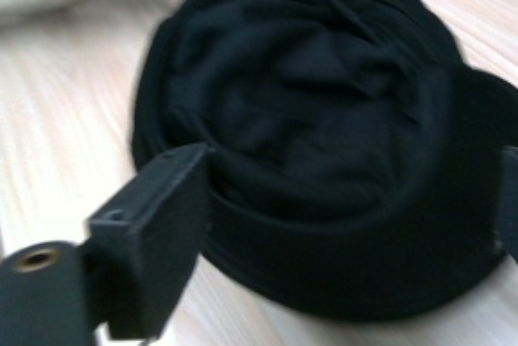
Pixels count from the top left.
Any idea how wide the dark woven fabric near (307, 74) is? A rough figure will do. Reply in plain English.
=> Around 9 inches, I'd say.
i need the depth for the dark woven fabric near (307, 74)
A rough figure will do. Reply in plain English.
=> I'd say 9 inches.
